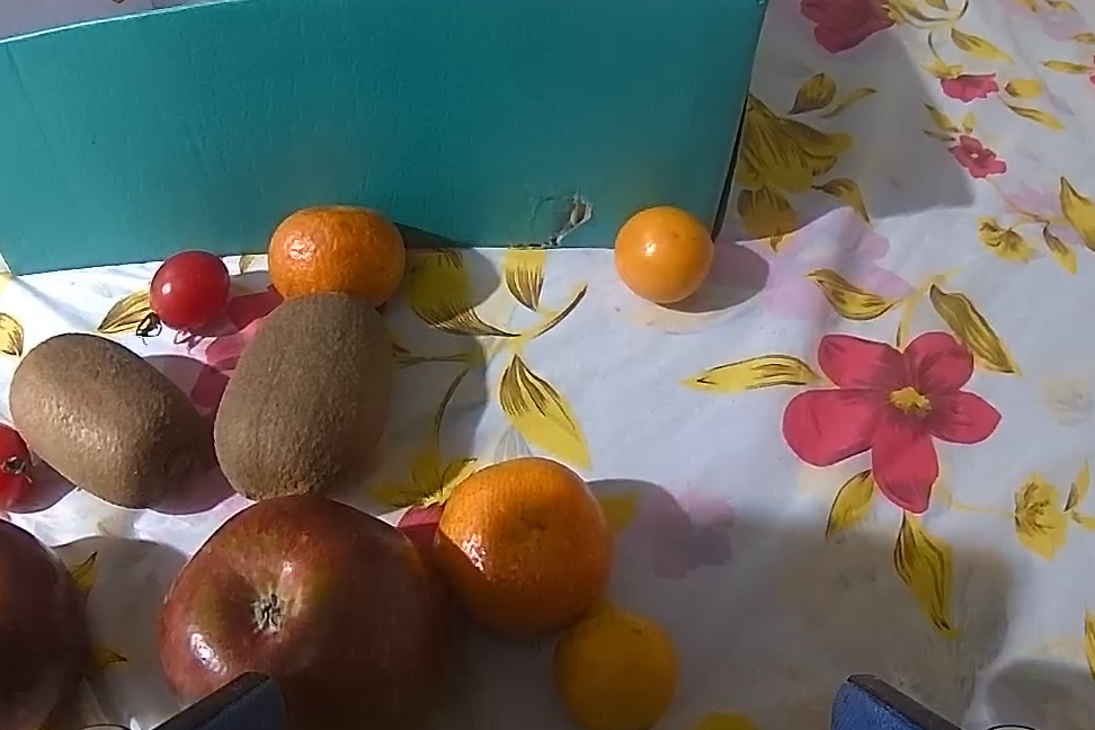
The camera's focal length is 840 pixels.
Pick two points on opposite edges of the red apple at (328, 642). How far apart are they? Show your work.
Real span: about 6.4 cm
Opposite edges: (202, 545), (426, 719)
Span in the image = sqrt((426 - 202)^2 + (719 - 545)^2) = 284 px
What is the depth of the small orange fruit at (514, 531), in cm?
20.8
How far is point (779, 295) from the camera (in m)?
0.285
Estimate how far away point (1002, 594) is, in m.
0.233
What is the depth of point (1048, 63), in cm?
39.1
